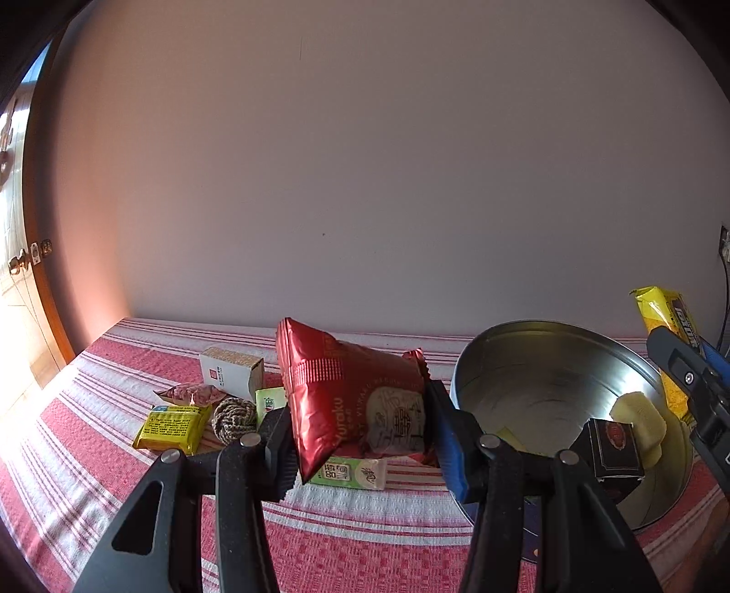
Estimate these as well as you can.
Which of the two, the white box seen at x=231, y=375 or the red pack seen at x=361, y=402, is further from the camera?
white box
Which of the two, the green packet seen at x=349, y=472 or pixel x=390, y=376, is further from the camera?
green packet seen at x=349, y=472
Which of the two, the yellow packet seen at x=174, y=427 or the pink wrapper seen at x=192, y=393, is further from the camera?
pink wrapper
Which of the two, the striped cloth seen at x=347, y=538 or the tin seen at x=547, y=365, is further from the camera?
tin
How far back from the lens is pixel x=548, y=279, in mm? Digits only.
340
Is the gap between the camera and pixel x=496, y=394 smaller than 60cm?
Yes
